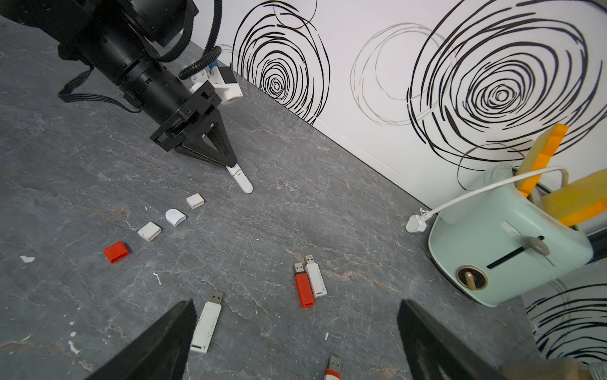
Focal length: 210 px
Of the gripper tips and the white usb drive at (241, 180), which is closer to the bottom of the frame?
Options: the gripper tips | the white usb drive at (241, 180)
the gripper tips

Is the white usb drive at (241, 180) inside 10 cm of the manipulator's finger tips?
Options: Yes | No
No

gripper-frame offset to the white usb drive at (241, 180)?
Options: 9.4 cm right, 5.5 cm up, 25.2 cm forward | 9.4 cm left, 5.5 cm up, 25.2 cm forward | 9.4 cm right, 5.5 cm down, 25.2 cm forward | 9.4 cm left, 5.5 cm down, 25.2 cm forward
9.4 cm left, 5.5 cm down, 25.2 cm forward

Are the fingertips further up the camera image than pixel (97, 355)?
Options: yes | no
yes

